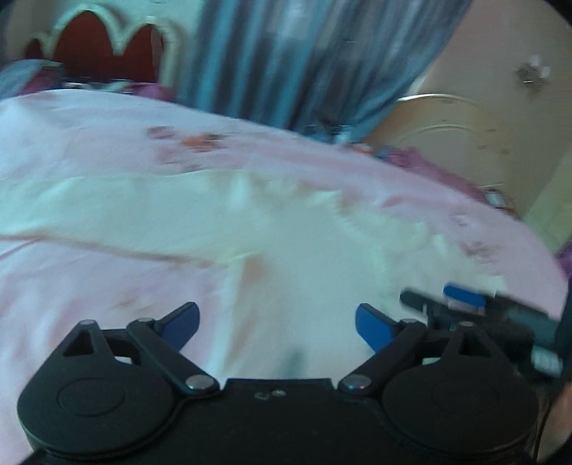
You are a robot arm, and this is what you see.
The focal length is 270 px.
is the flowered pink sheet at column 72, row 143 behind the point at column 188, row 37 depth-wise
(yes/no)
no

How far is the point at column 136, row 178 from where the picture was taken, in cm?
29.1 centimetres

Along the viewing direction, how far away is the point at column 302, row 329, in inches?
8.8 inches

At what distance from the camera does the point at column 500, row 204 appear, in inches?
64.1 inches

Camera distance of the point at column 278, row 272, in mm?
262 millimetres

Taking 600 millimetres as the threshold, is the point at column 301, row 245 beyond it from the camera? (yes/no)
no

